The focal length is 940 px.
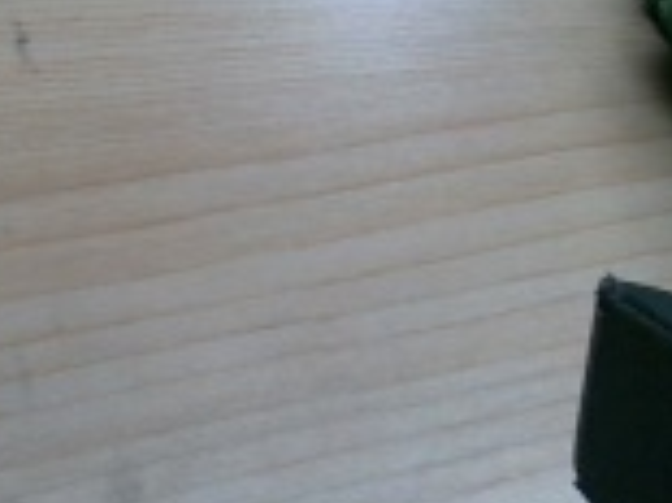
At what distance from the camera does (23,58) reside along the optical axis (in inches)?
7.34

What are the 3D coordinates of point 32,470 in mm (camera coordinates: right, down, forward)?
(-46, 34, 138)

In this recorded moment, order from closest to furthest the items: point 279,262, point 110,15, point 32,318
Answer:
1. point 32,318
2. point 279,262
3. point 110,15

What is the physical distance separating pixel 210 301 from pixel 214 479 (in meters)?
0.033

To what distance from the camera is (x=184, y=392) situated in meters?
0.153

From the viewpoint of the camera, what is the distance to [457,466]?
0.160 m

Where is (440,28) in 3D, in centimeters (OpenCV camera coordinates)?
(2.2, -5.1, 22.5)

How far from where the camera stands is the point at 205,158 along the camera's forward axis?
7.22 inches

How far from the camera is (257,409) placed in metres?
0.155

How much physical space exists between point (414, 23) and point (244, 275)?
8.5 cm

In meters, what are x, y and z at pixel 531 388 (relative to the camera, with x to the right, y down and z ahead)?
(0.033, 0.024, 0.173)

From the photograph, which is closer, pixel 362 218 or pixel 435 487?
pixel 435 487

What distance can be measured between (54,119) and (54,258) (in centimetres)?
3.3

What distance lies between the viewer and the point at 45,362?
0.488 feet

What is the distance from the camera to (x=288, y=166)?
0.188 m

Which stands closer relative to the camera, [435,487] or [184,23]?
[435,487]

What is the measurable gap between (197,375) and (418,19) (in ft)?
0.360

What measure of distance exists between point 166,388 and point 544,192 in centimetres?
9.2

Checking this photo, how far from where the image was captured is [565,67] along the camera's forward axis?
0.228m

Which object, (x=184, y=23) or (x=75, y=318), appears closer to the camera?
(x=75, y=318)

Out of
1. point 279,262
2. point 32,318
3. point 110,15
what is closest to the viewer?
point 32,318

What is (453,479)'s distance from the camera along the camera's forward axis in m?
0.158

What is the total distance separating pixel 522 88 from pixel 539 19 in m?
0.026
